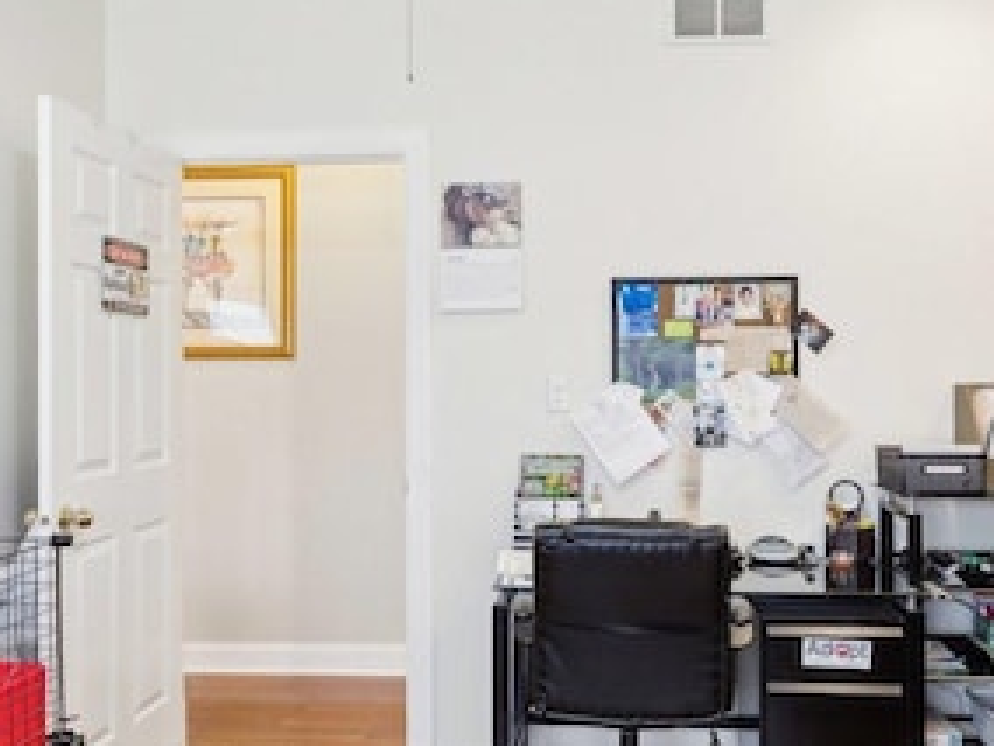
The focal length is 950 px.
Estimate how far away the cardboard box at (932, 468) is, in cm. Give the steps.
Edges: (876, 471), (988, 471)
Real size ~ 33.9 cm
Size in pixels = 988 - 876 = 112 px
Distance from the camera = focal length * real size / size in pixels = 950 * 33.9 / 112 = 287.5 cm
